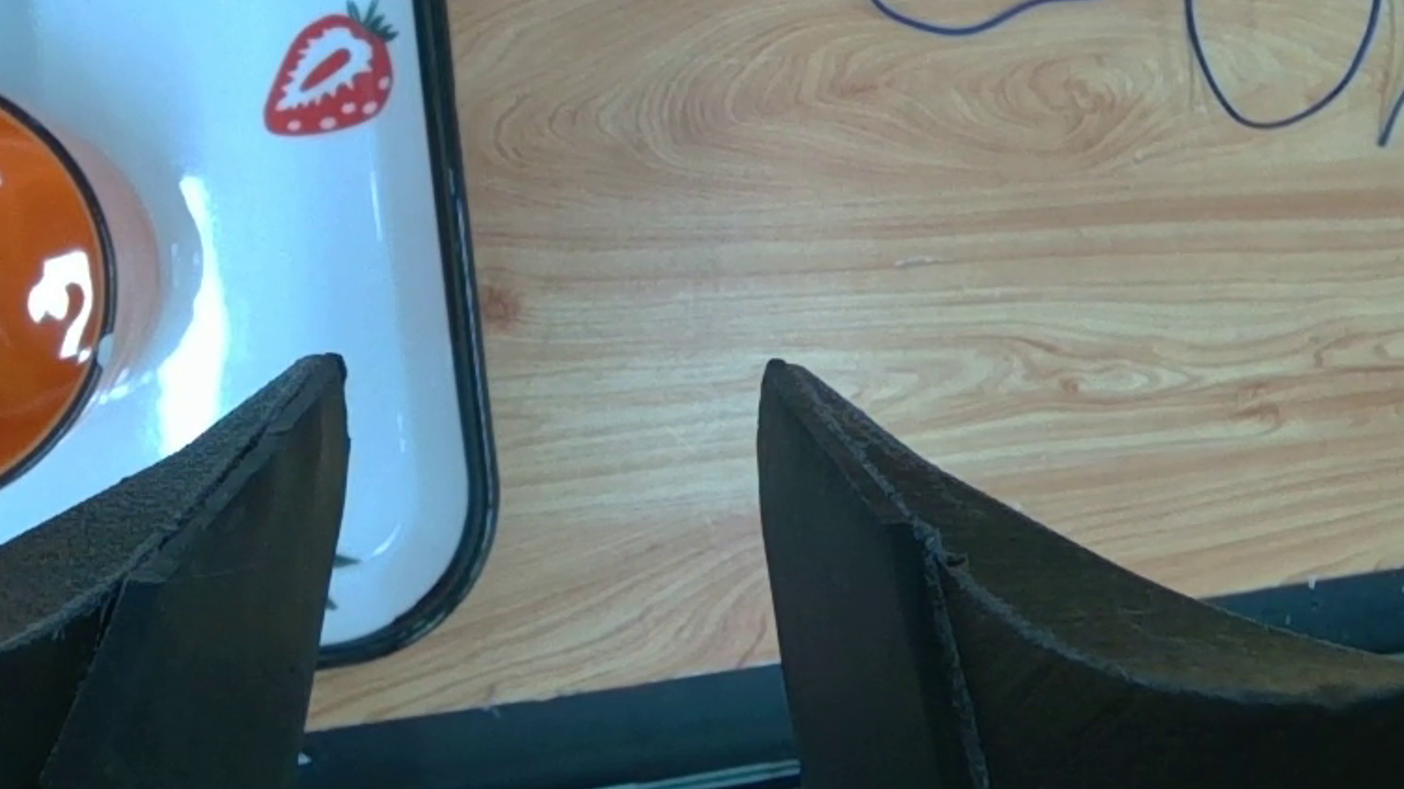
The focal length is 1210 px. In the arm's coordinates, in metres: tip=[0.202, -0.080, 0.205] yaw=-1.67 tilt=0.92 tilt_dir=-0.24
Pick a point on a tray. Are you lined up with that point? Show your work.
Tray: at (455, 256)
Where the gripper would land if lowered vertically: (430, 328)
Error right in the picture ≈ 0.006 m
Error up in the picture ≈ 0.021 m
Picture right, in the arm's axes = (cos(yaw), sin(yaw)) = (cos(-1.67), sin(-1.67)) = (-0.099, -0.995)
Picture up, in the arm's axes = (-sin(yaw), cos(yaw)) = (0.995, -0.099)
Move = error right · picture right + error up · picture up = 0.006 · (-0.099, -0.995) + 0.021 · (0.995, -0.099) = (0.020, -0.008) m
Goal = tip + move = (0.202, -0.080) + (0.020, -0.008) = (0.222, -0.088) m
Distance to move = √(0.020² + (-0.008)²) = 0.022 m
Lined up (within 0.02 m)? 0.022 ≥ 0.02, so no
